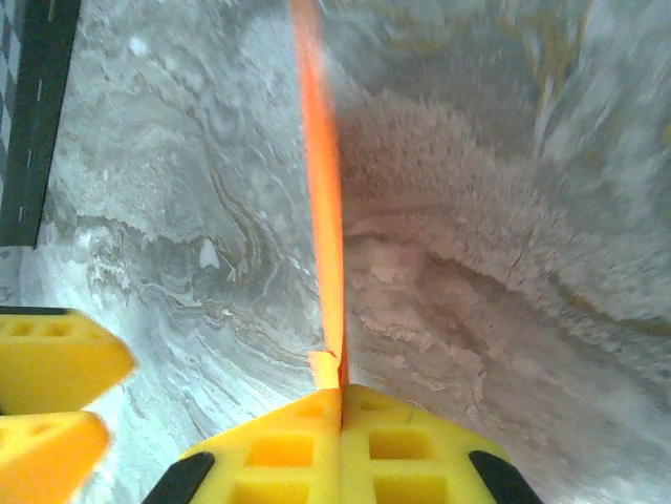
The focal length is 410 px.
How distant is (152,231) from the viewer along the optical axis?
0.296 metres

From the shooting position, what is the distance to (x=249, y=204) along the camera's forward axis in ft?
0.713

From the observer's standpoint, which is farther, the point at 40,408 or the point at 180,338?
the point at 180,338

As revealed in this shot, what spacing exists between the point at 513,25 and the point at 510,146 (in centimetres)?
3.7

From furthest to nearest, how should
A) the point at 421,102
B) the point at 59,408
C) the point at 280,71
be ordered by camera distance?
the point at 280,71 > the point at 59,408 > the point at 421,102

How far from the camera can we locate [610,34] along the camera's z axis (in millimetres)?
108

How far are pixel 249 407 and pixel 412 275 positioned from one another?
0.427ft

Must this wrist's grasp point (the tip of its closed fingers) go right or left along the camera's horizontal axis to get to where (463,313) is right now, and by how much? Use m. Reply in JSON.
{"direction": "right", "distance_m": 0.042}

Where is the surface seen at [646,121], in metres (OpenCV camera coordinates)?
(0.079, -0.033, 0.104)

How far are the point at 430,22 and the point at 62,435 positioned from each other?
0.582 feet

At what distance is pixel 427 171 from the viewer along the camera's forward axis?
0.479 feet

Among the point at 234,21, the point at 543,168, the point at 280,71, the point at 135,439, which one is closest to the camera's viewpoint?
the point at 543,168

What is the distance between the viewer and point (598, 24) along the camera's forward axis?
4.32 inches

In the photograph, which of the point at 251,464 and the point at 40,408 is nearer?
the point at 251,464

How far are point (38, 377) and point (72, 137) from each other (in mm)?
339

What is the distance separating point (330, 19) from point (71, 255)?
39.0 centimetres

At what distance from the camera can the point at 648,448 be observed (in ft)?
0.347

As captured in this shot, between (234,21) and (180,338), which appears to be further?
(180,338)

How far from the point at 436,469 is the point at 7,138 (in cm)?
53.3

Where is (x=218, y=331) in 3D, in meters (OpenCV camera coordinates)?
(-0.070, 0.046, 0.242)

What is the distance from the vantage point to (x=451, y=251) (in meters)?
0.141

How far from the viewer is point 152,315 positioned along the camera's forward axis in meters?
0.301

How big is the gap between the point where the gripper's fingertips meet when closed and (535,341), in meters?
0.067

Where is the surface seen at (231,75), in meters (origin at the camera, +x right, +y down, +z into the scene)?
(-0.058, -0.098, 0.224)

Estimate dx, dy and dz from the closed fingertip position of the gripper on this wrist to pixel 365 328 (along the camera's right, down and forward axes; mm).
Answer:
(11, -5, 74)

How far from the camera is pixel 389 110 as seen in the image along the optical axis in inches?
6.13

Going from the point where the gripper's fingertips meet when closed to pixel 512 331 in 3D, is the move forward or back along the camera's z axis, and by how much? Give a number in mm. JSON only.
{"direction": "forward", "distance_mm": 35}
